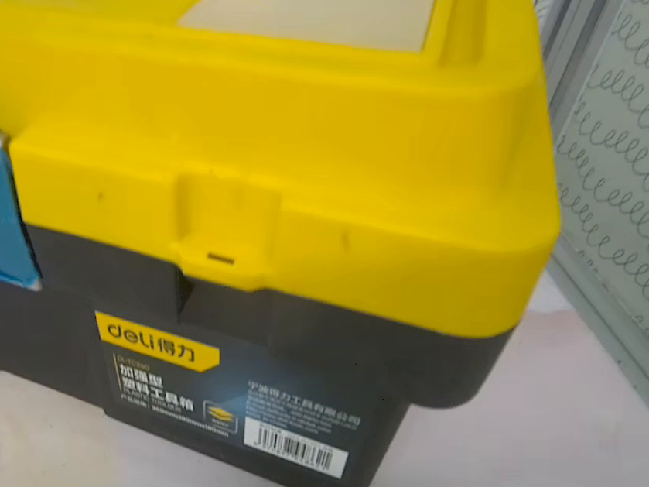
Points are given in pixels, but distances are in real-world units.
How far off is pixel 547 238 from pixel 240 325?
8.2 centimetres

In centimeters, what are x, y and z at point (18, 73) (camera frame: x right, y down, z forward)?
(-8.8, -4.7, 14.0)

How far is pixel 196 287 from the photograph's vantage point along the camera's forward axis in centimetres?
16.2

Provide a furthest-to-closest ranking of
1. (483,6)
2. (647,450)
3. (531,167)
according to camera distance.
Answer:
1. (647,450)
2. (483,6)
3. (531,167)

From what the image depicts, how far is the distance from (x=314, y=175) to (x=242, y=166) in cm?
1.9

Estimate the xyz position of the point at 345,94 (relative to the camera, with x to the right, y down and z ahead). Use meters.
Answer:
(0.003, -0.031, 0.132)

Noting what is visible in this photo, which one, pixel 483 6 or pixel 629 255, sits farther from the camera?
pixel 629 255

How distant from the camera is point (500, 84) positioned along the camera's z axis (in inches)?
5.25

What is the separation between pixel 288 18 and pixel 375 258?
74 mm

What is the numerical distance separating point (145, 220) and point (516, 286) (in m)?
0.095

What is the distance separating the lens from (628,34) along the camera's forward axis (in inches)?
18.03

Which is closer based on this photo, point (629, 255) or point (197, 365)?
point (197, 365)

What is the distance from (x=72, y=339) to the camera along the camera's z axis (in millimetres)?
211

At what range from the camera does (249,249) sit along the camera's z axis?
0.147 meters

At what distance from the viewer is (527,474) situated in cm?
27.1

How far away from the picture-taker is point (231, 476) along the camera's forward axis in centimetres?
23.8

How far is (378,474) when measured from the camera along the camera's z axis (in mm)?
255

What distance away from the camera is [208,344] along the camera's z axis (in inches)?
7.38

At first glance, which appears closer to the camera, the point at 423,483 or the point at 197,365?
the point at 197,365

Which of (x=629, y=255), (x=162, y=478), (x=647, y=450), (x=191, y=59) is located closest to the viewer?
(x=191, y=59)

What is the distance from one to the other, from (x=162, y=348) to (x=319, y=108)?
0.110 meters

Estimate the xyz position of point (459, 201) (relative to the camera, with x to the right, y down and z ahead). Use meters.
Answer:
(0.029, -0.008, 0.140)

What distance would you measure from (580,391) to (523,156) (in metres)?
0.204
